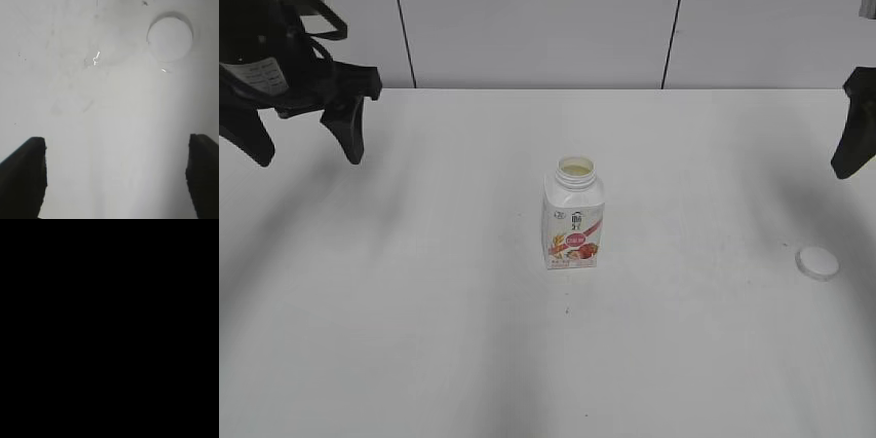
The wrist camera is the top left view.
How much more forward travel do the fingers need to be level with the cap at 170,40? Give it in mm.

about 148 millimetres

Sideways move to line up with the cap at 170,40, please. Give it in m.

right by 0.049 metres

